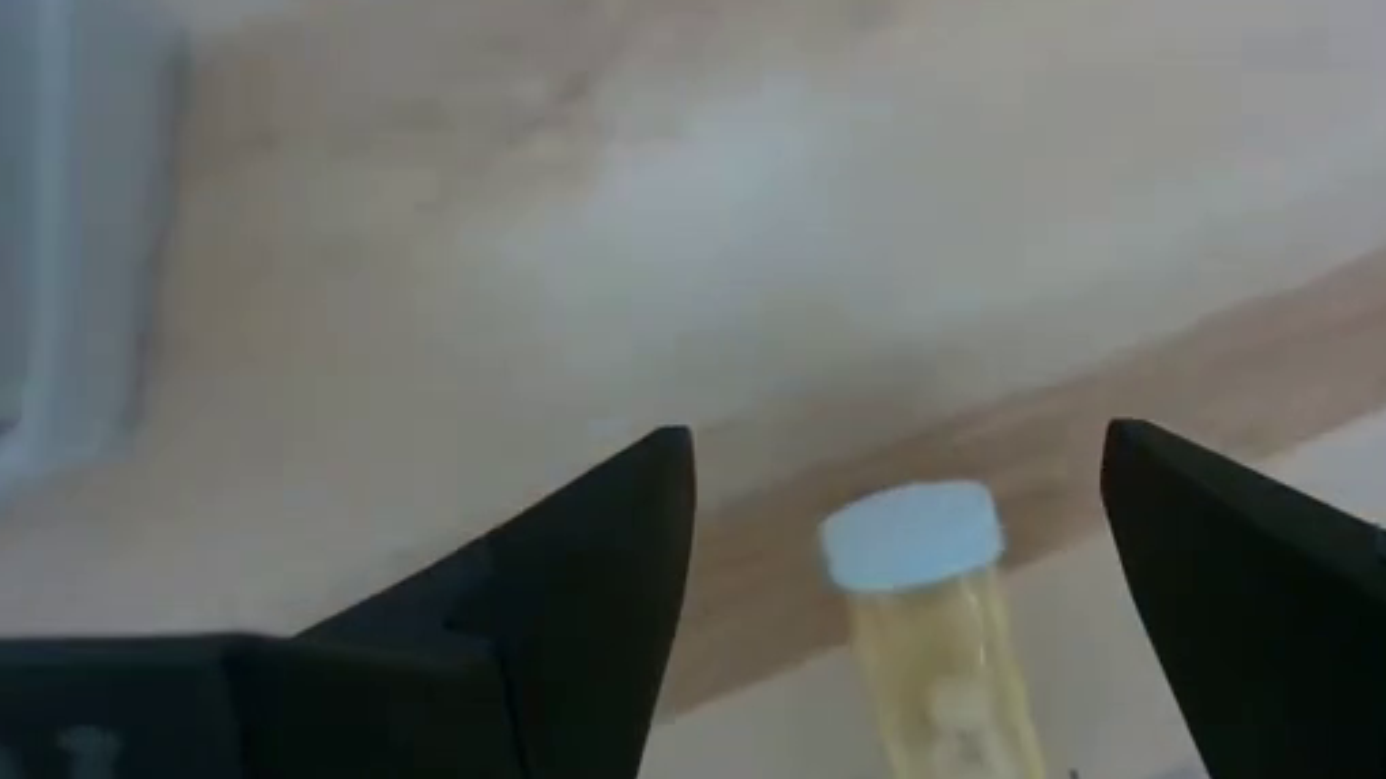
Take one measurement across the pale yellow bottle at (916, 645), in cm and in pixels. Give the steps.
Physical size: about 2.5 cm
Opposite edges: (858, 656), (1008, 630)
Size in the image = sqrt((1008 - 858)^2 + (656 - 630)^2) = 152 px
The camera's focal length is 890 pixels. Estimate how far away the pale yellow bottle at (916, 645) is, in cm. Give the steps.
Depth = focal length * physical size / size in the image = 890 * 2.5 / 152 = 14.6 cm
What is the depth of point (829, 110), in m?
0.150
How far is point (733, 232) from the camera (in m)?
0.149
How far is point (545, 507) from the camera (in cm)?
8.1
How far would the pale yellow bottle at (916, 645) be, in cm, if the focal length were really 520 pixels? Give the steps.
Depth = focal length * physical size / size in the image = 520 * 2.5 / 152 = 8.6 cm
